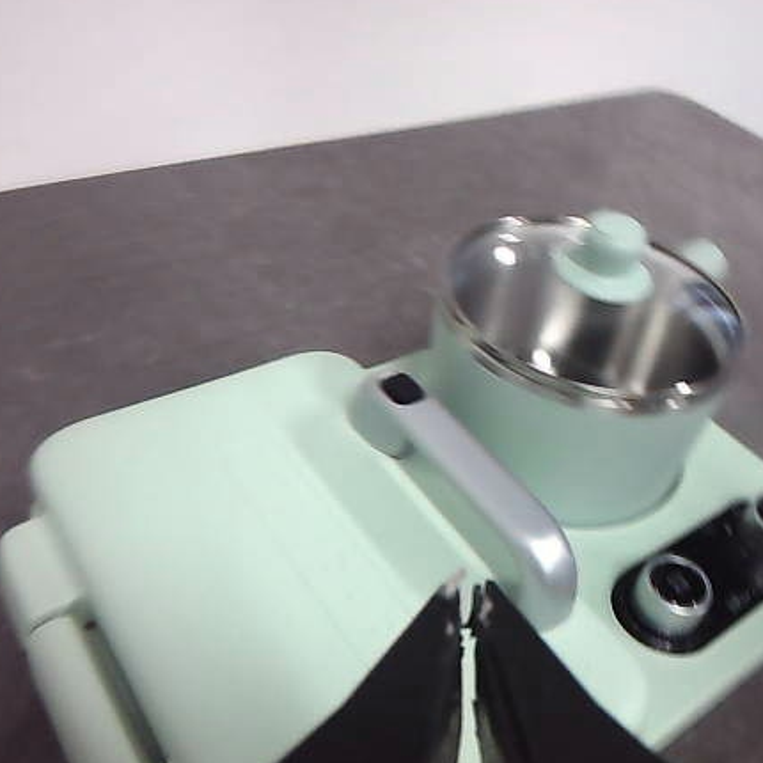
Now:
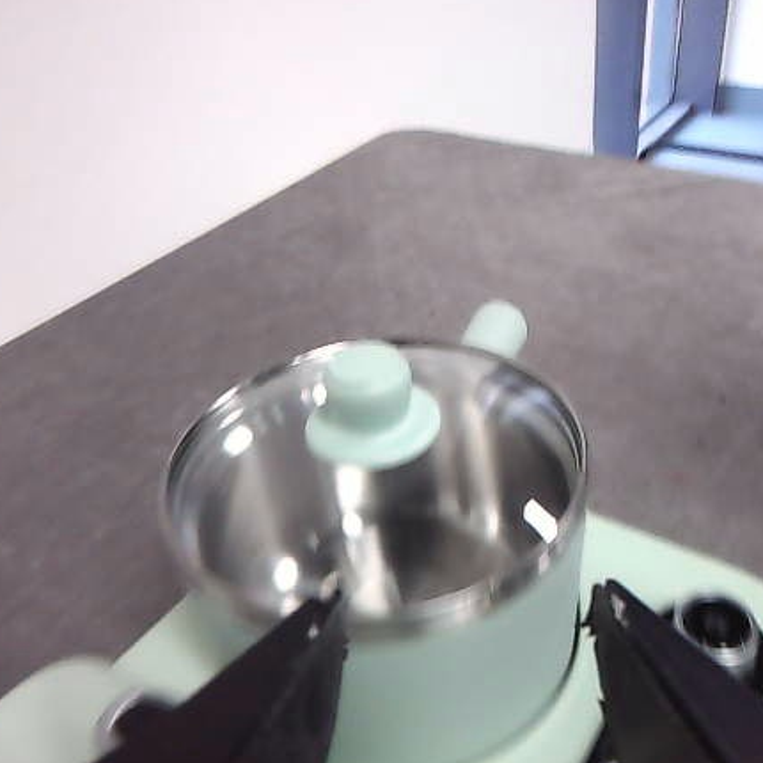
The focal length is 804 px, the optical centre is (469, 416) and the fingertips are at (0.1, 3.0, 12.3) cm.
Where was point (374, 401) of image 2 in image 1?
[612, 252]
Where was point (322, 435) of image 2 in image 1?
[566, 265]
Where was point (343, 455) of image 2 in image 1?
[576, 282]
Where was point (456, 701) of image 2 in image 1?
[581, 470]
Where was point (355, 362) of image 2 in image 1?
[611, 223]
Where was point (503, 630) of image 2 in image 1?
[628, 436]
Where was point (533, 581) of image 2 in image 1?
[662, 412]
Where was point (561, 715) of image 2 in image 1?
[642, 527]
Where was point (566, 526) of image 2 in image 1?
[701, 391]
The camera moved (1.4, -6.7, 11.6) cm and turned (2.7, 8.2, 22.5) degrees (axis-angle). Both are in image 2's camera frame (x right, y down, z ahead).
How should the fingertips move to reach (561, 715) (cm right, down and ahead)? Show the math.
Same point in image 1: (642, 527)
Lens distortion: small
With the camera's turn undone = (642, 527) rotated by (-2.7, -8.2, -22.5) degrees = (564, 510)
Parallax in y = 510 - 715 = -205 px
Pixels from centre = 510 - 416 = 94 px
Depth = (focal length · move down - pixels from centre · move ahead) / parallax = (804 · (-6.7) - 94 · 11.6) / (-205) = (-5386.8 - 1090.4) / (-205) = -6477.2 / (-205) = 31.6 cm
Right of the camera = (x - centre x) · depth / focal length = (561 - 469) · 31.6 / 804 = 3.6 cm
Down from the camera = (y - centre y) · depth / focal length = (715 - 416) · 31.6 / 804 = 11.8 cm
From the fingertips = (right, down, depth) - fingertips = (3.6, 11.8, 31.6) - (0.1, 3.0, 12.3) = (3.5, 8.8, 19.3) cm
Between the fingers? no
